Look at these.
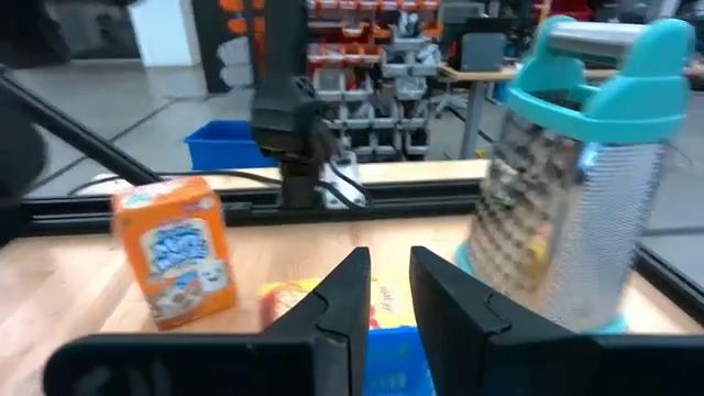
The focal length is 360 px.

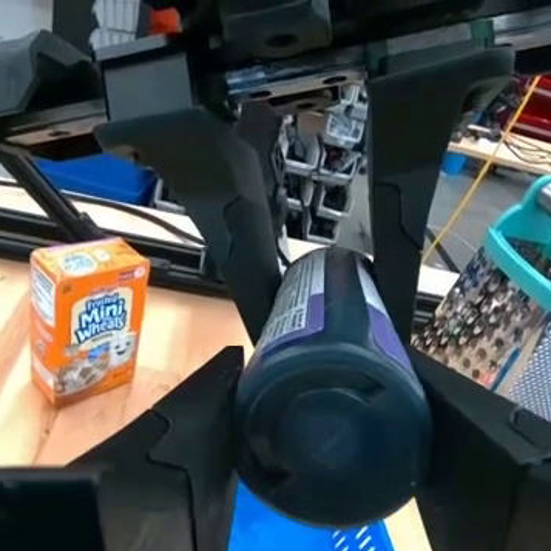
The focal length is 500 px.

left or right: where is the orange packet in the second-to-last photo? left
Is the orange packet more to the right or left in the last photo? left
